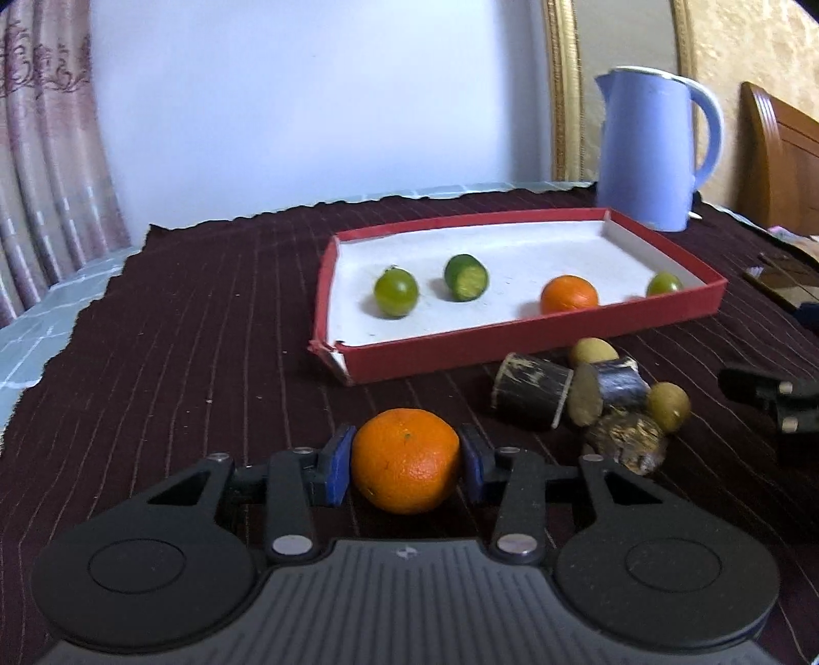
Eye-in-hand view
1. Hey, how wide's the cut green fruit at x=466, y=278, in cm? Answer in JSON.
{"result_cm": 3.3}
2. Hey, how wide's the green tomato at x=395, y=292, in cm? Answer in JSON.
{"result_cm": 3.3}
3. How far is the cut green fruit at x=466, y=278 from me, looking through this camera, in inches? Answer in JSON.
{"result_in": 11.4}
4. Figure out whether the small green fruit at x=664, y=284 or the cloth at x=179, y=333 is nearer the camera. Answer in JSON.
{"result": "small green fruit"}
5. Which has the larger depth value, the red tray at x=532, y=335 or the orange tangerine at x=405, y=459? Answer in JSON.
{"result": "red tray"}
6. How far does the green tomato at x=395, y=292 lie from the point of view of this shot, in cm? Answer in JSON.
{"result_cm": 27.5}
